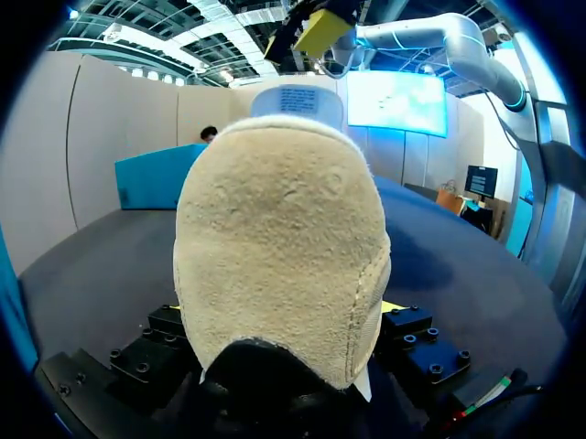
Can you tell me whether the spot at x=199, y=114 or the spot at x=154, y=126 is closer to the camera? The spot at x=154, y=126 is closer to the camera.
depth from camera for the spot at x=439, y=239 Looks like 25.7 centimeters.
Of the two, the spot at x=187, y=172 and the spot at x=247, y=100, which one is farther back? Probably the spot at x=247, y=100.
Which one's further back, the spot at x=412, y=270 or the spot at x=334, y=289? Looks like the spot at x=412, y=270.
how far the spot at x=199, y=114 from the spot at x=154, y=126 It's about 71.5 centimeters.
